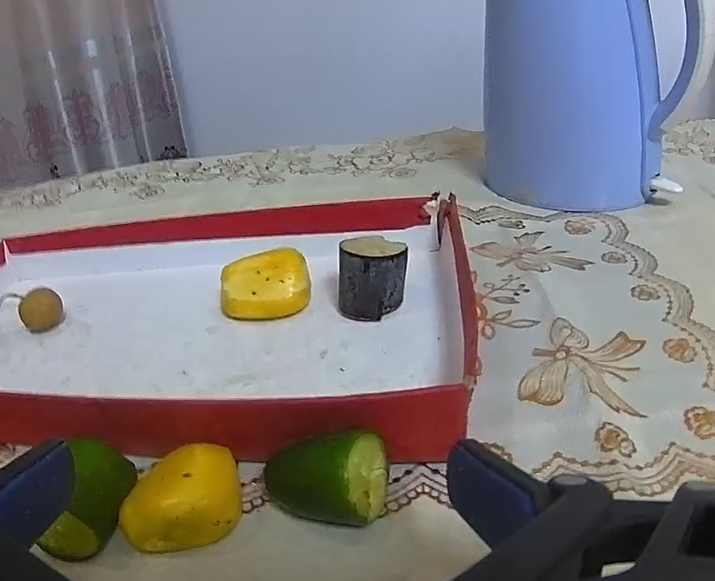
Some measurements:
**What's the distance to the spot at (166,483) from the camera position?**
It's roughly 18.6 cm from the lens.

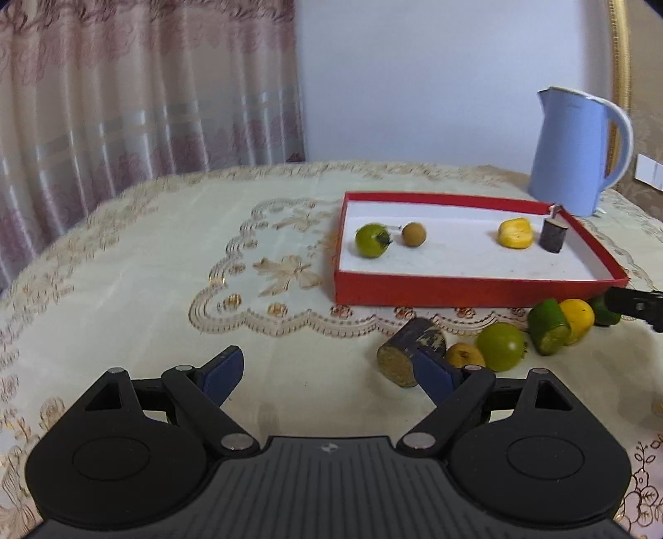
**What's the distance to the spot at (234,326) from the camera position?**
It's roughly 23.8 cm from the lens.

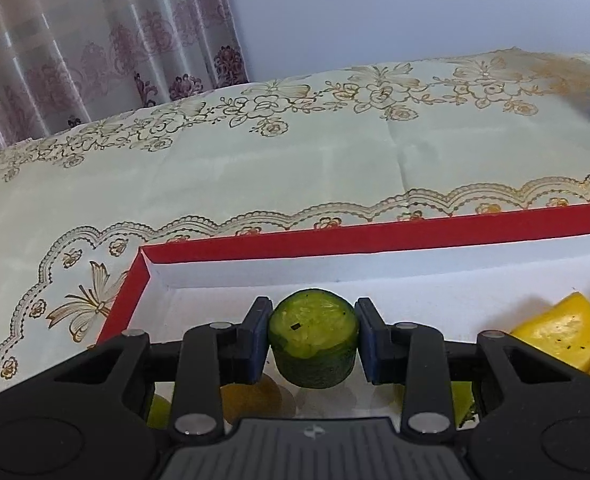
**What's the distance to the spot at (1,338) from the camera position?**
It's roughly 23.2 cm from the lens.

